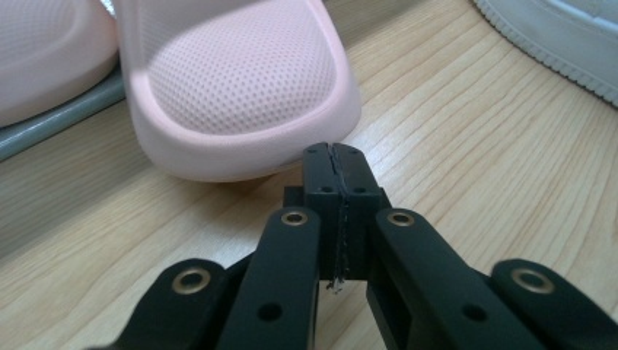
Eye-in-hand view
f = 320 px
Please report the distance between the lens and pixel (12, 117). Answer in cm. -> 12.4 centimeters.
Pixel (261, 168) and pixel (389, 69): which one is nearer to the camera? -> Pixel (261, 168).
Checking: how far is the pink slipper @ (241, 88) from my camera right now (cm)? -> 10.2 centimeters.
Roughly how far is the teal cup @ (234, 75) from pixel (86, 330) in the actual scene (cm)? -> Teal cup not found.
